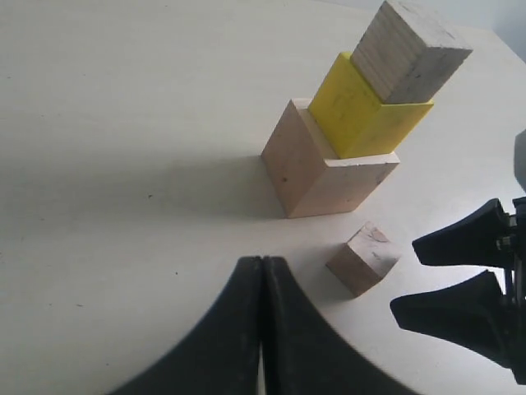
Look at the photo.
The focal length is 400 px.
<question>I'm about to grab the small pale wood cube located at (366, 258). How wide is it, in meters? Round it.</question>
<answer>0.05</answer>
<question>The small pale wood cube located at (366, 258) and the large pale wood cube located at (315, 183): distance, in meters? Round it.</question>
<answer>0.07</answer>
